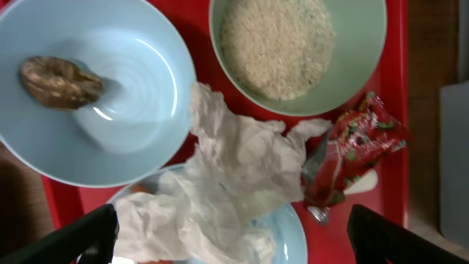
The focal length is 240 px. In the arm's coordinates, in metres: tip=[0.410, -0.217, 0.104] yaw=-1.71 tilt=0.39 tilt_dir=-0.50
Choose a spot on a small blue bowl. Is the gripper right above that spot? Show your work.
Small blue bowl: at (98, 146)
Where the gripper would land: (219, 174)
Gap right in the picture ≈ -0.091 m
Gap up in the picture ≈ 0.014 m
Picture right, in the arm's axes = (cos(yaw), sin(yaw)) = (cos(-1.71), sin(-1.71)) = (-0.139, -0.990)
Picture up, in the arm's axes = (-sin(yaw), cos(yaw)) = (0.990, -0.139)
Move = gap right × picture right + gap up × picture up = -0.091 × (-0.139, -0.990) + 0.014 × (0.990, -0.139) = (0.027, 0.088) m
New position = tip + move = (0.410, -0.217) + (0.027, 0.088) = (0.437, -0.129) m
Distance to move = √(0.027² + 0.088²) = 0.092 m
Lined up (within 0.02 m)? 0.092 ≥ 0.02, so no
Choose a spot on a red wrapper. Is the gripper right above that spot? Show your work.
Red wrapper: at (368, 135)
Where the gripper would land: (219, 174)
Gap right in the picture ≈ 0.138 m
Gap up in the picture ≈ 0.021 m
Picture right, in the arm's axes = (cos(yaw), sin(yaw)) = (cos(-1.71), sin(-1.71)) = (-0.139, -0.990)
Picture up, in the arm's axes = (-sin(yaw), cos(yaw)) = (0.990, -0.139)
Move = gap right × picture right + gap up × picture up = 0.138 × (-0.139, -0.990) + 0.021 × (0.990, -0.139) = (0.002, -0.140) m
New position = tip + move = (0.410, -0.217) + (0.002, -0.140) = (0.412, -0.357) m
Distance to move = √(0.002² + (-0.140)²) = 0.140 m
Lined up (within 0.02 m)? 0.140 ≥ 0.02, so no
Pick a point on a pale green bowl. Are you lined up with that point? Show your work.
Pale green bowl: at (359, 18)
Where the gripper would land: (219, 174)
Gap right in the picture ≈ 0.104 m
Gap up in the picture ≈ 0.110 m
Picture right, in the arm's axes = (cos(yaw), sin(yaw)) = (cos(-1.71), sin(-1.71)) = (-0.139, -0.990)
Picture up, in the arm's axes = (-sin(yaw), cos(yaw)) = (0.990, -0.139)
Move = gap right × picture right + gap up × picture up = 0.104 × (-0.139, -0.990) + 0.110 × (0.990, -0.139) = (0.094, -0.118) m
New position = tip + move = (0.410, -0.217) + (0.094, -0.118) = (0.504, -0.335) m
Distance to move = √(0.094² + (-0.118)²) = 0.151 m
Lined up (within 0.02 m)? 0.151 ≥ 0.02, so no
